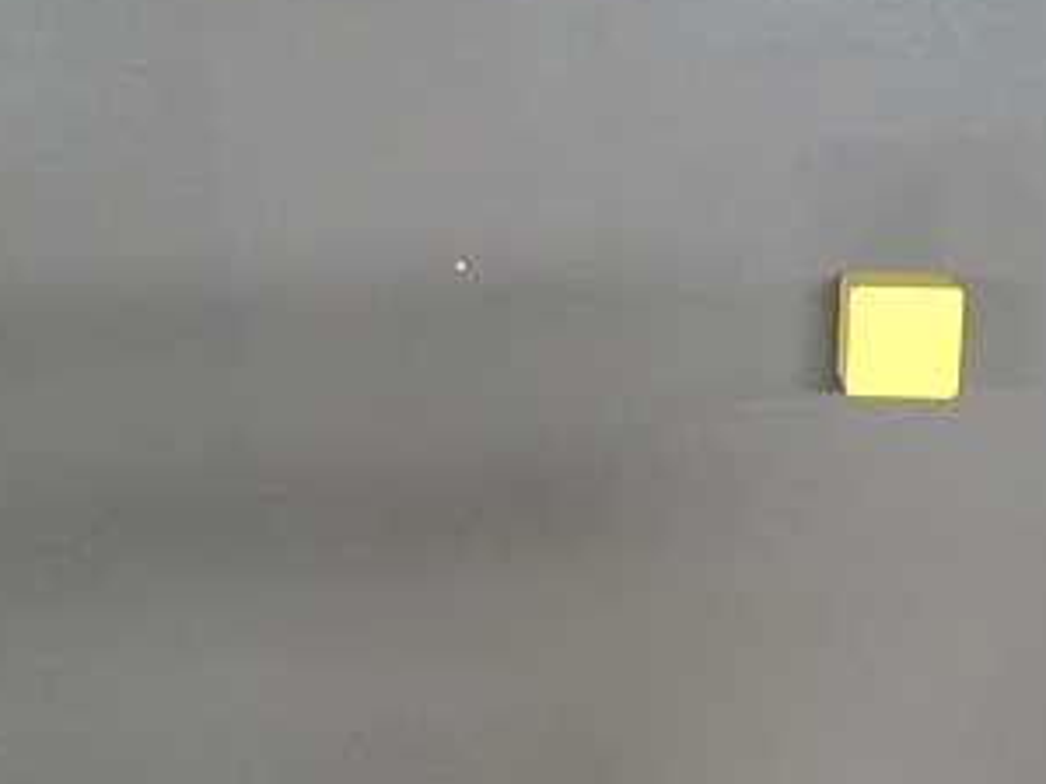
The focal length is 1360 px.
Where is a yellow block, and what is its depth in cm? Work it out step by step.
Pixel: (897, 320)
Edge pixels: (900, 274), (900, 397)
Span in pixels = 397 − 274 = 123 px
True span ≈ 5.4 cm
Depth = focal length × true span / span in pixels = 1360 × 5.4 / 123 = 59.7 cm
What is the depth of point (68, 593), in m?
0.67
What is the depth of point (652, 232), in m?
0.64
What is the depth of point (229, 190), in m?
0.63
